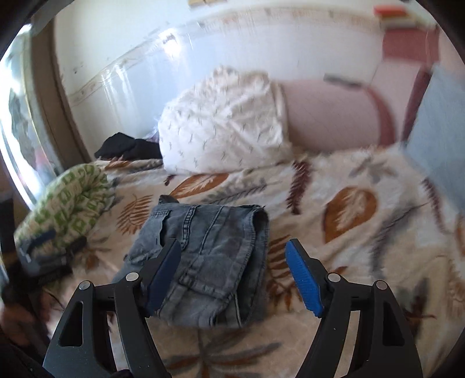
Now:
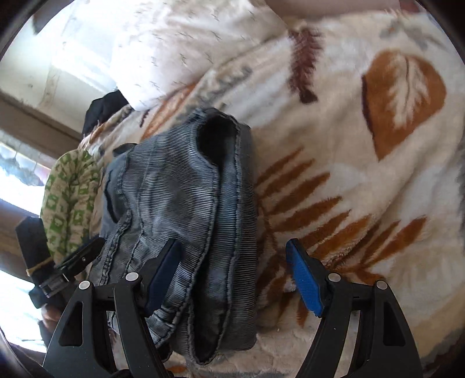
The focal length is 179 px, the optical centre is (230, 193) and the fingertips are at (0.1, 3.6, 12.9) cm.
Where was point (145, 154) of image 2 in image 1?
[211, 212]
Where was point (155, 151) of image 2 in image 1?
[220, 214]
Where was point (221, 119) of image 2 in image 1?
[262, 212]
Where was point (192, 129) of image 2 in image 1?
[249, 212]
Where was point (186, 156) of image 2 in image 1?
[240, 223]
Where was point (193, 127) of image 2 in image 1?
[250, 211]
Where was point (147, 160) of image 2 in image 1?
[212, 216]
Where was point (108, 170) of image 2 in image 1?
[164, 208]
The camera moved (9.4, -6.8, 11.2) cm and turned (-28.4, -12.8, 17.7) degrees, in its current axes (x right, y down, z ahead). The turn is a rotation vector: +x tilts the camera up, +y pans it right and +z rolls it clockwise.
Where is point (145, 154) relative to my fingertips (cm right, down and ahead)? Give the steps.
Same point in image 1: (211, 212)
Lens distortion: too large to triangulate
Depth ≈ 14.4 cm
Right of the camera ≈ -7.6 cm
Down from the camera ≈ -3.5 cm
From the fingertips = (right, down, depth) - fingertips = (-7.6, -3.5, 14.4) - (0.1, 3.6, 12.9) = (-7.7, -7.1, 1.5) cm
Would the fingertips close on that exact spot? no
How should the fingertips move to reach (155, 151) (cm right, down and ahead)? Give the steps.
Same point in image 1: (220, 214)
Lens distortion: small
Without the rotation = (220, 214) rotated by (28.4, 12.8, -17.7) degrees = (254, 118)
Shift in x = 254 - 155 = 99 px
Pixels from centre = 254 - 230 = 24 px
Depth = (focal length · move right - pixels from centre · move ahead) / shift = (179 · 9.4 - 24 · 11.2) / 99 = (1682.6 - 268.8) / 99 = 1413.8 / 99 = 14.3 cm
Right of the camera ≈ -6.5 cm
Down from the camera ≈ -3.7 cm
From the fingertips = (right, down, depth) - fingertips = (-6.5, -3.7, 14.3) - (0.1, 3.6, 12.9) = (-6.6, -7.3, 1.4) cm
Would the fingertips close on that exact spot? no
